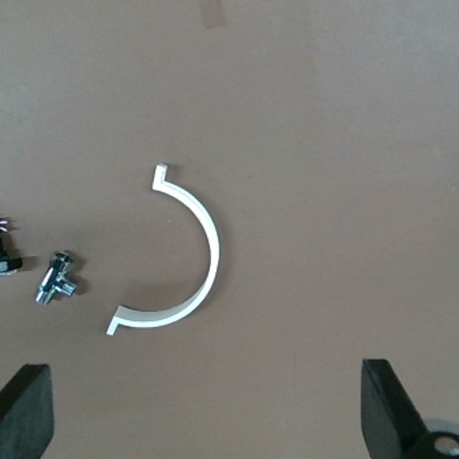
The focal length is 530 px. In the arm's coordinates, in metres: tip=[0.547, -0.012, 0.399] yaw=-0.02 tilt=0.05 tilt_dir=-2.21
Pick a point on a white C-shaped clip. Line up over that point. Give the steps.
White C-shaped clip: at (127, 318)
Where the gripper would land: (245, 182)
Error right in the image ~ -0.132 m
Error up in the image ~ -0.145 m
Image right, in the arm's axes = (cos(yaw), sin(yaw)) = (cos(-0.02), sin(-0.02)) = (1.000, -0.020)
Image up, in the arm's axes = (-sin(yaw), cos(yaw)) = (0.020, 1.000)
Move = error right * image right + error up * image up = -0.132 * (1.000, -0.020) + (-0.145) * (0.020, 1.000) = (-0.135, -0.142) m
Goal = tip + move = (0.547, -0.012) + (-0.135, -0.142) = (0.412, -0.154) m
Distance to move = sqrt((-0.135)**2 + (-0.142)**2) = 0.196 m
Lined up before moving (within 0.02 m)? 0.196 >= 0.02, so no
